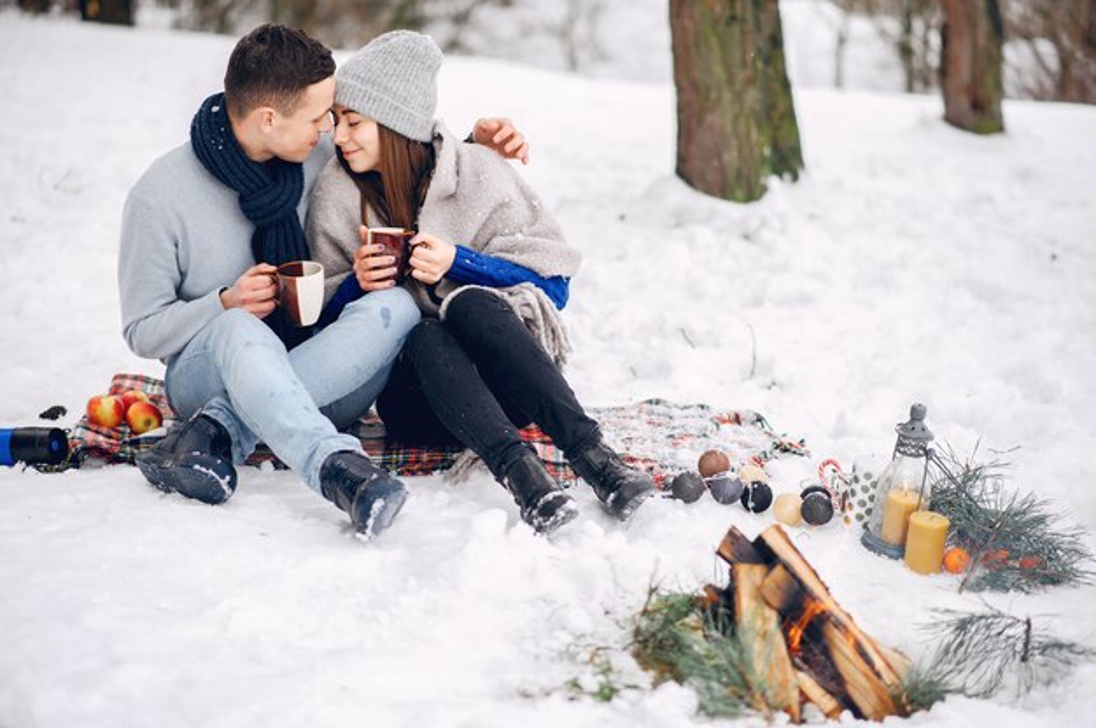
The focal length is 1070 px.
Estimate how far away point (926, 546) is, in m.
3.059
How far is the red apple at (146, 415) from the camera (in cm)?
380.1
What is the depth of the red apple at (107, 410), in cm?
378.1
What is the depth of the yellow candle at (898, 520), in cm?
315.6
